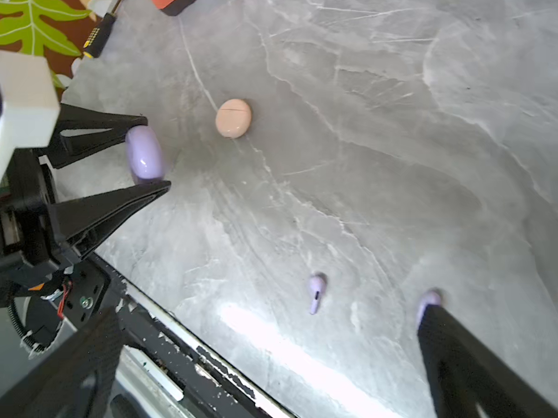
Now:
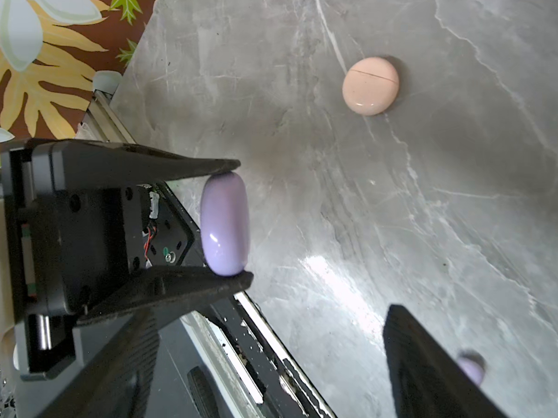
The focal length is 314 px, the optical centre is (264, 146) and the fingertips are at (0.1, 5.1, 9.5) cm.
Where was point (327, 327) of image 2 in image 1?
[226, 303]
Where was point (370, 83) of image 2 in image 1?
[233, 115]
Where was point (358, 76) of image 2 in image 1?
[224, 112]
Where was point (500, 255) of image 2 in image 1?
[322, 202]
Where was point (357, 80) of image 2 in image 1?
[224, 115]
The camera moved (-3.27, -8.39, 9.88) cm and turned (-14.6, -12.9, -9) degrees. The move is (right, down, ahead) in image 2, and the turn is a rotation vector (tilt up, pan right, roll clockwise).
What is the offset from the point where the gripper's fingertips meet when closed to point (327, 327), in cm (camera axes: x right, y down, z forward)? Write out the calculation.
In image 1: (226, 303)
Lens distortion: small
With the camera's turn undone = (226, 303) rotated by (14.6, 12.9, 9) degrees = (281, 210)
Parallax in y = 210 - 327 = -117 px
Pixels from centre = 210 - 146 = 64 px
Depth = (focal length * move down - pixels from centre * move ahead) / parallax = (314 * (-8.39) - 64 * 9.88) / (-117) = (-2634.46 - 632.32) / (-117) = -3266.78 / (-117) = 27.9 cm
Right of the camera ~ 5.6 cm
Down from the camera ~ 15.0 cm
From the fingertips = (right, down, depth) - fingertips = (5.6, 15.0, 27.9) - (0.1, 5.1, 9.5) = (5.5, 9.9, 18.4) cm
Is that point where the fingertips would close? no
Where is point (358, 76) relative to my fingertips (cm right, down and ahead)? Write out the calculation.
In image 1: (224, 112)
Lens distortion: small
With the camera's turn undone = (224, 112) rotated by (14.6, 12.9, 9) degrees = (308, 26)
Parallax in x = 308 - 358 = -50 px
Pixels from centre = 308 - 264 = 44 px
Depth = (focal length * move right - pixels from centre * move ahead) / parallax = (314 * (-3.27) - 44 * 9.88) / (-50) = (-1026.78 - 434.72) / (-50) = -1461.5 / (-50) = 29.2 cm
Right of the camera ~ 8.8 cm
Down from the camera ~ -6.1 cm
From the fingertips = (right, down, depth) - fingertips = (8.8, -6.1, 29.2) - (0.1, 5.1, 9.5) = (8.7, -11.2, 19.7) cm
Is that point where the fingertips would close? no
